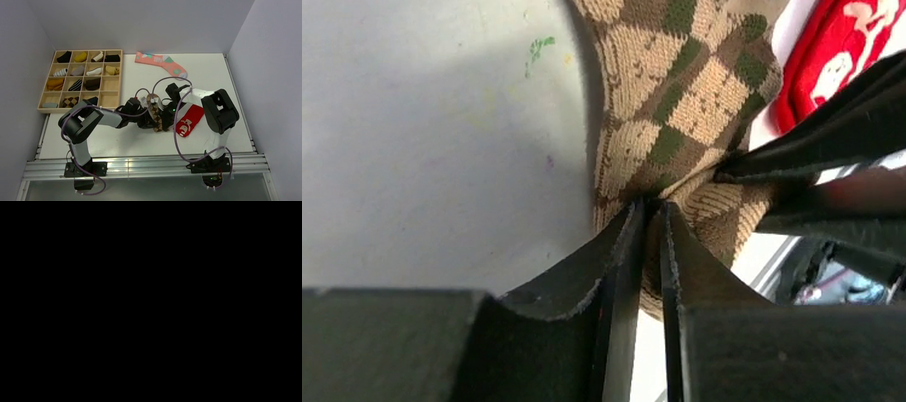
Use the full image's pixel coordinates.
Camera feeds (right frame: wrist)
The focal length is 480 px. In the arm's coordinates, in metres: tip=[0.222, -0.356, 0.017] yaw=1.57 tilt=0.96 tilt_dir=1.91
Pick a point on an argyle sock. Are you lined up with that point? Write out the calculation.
Argyle sock: pixel (682, 41)
Spot straight below the gripper: (649, 209)
Error right in the image: about 0.015 m
Error up in the image: about 0.051 m
Image right, in the arm's axes = (cos(yaw), sin(yaw)) = (cos(1.57), sin(1.57)) = (0.001, 1.000)
Image up, in the arm's axes = (-sin(yaw), cos(yaw)) = (-1.000, 0.001)
Move = error right * image right + error up * image up = 0.015 * (0.001, 1.000) + 0.051 * (-1.000, 0.001) = (-0.051, 0.015) m
New position = tip + move = (0.222, -0.356) + (-0.051, 0.015) = (0.171, -0.341) m
Length of the move = sqrt((-0.051)^2 + 0.015^2) = 0.053 m
Lined up (within 0.02 m)? 0.053 >= 0.02, so no
